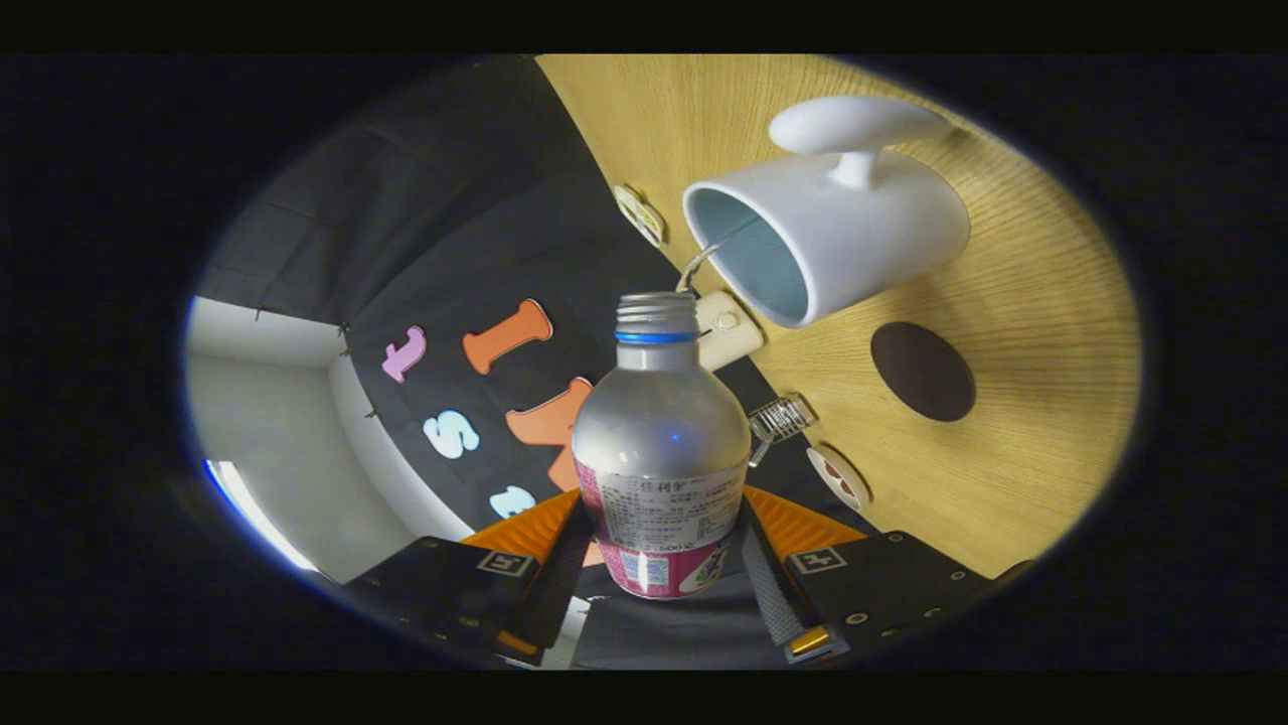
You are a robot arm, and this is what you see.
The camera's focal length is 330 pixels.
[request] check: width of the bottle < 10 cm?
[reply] Yes
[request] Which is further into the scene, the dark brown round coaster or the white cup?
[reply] The dark brown round coaster
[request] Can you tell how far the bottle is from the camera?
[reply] Approx. 9.5 cm
